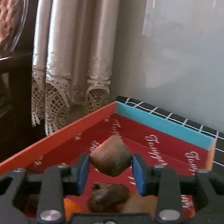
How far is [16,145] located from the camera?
0.604 m

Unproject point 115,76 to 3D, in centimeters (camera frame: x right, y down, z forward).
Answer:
(1.0, -9.6, 54.1)

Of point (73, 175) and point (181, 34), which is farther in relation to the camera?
point (181, 34)

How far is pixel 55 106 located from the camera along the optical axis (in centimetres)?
49.0

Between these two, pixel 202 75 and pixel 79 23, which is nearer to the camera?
pixel 202 75

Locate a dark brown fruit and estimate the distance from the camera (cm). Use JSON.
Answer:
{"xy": [109, 197], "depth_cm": 17.1}

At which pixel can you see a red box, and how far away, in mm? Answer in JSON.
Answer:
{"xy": [158, 142], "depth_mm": 296}

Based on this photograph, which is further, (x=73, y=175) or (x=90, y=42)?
(x=90, y=42)

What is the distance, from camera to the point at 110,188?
7.02 inches

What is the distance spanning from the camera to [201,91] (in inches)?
16.71

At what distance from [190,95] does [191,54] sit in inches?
3.70

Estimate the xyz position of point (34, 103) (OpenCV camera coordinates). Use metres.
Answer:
(-0.207, -0.023, 0.512)

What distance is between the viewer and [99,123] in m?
0.294

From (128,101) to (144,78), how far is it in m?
0.073

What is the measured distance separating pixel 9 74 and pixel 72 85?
0.643ft

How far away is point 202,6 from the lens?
364 millimetres

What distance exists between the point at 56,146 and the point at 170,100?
0.332 m

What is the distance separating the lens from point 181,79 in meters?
0.444

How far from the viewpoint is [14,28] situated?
519 mm
